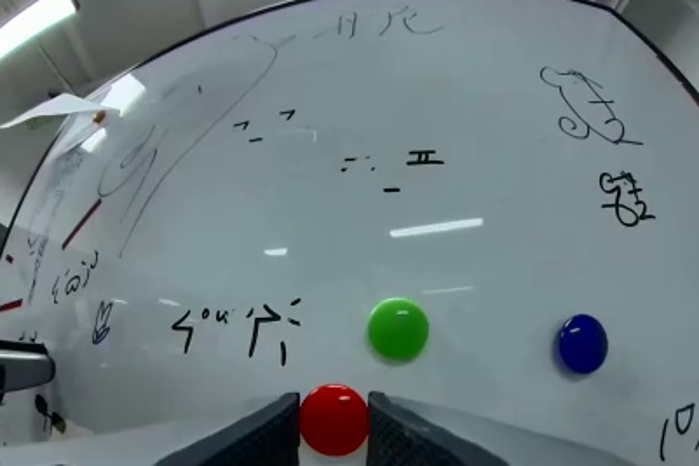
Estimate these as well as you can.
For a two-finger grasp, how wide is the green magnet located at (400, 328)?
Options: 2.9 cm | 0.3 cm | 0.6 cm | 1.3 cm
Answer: 2.9 cm
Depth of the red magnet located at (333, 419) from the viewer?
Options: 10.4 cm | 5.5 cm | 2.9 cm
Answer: 10.4 cm
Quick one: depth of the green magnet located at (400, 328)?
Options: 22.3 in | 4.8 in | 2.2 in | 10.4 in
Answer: 4.8 in
